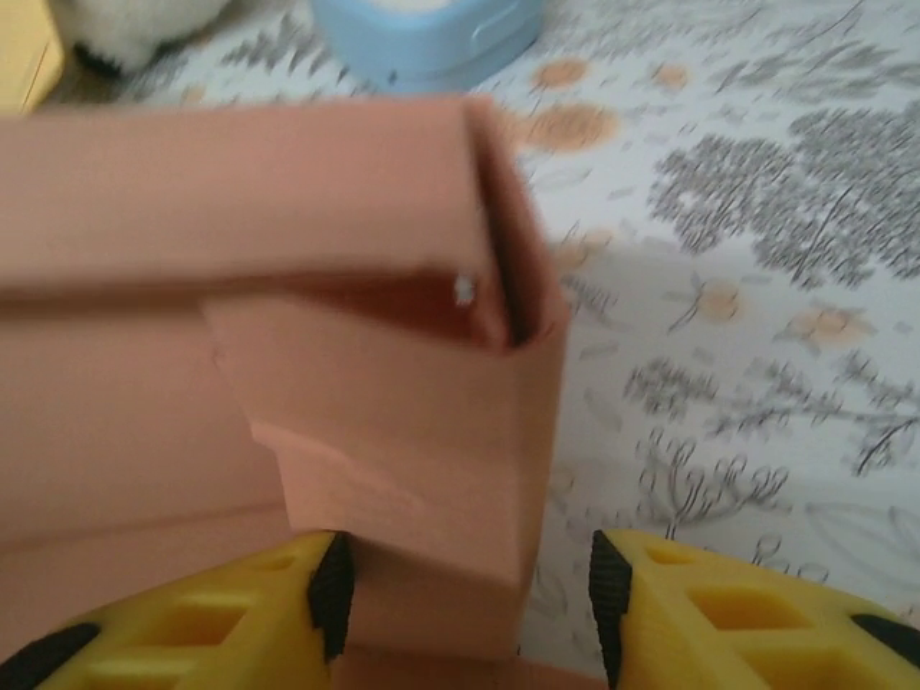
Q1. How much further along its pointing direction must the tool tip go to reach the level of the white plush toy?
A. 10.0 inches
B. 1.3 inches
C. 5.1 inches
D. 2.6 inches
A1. A

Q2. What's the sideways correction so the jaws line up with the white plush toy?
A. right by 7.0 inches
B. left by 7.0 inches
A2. B

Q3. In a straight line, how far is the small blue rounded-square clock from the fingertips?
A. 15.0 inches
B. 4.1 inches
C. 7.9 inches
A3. C

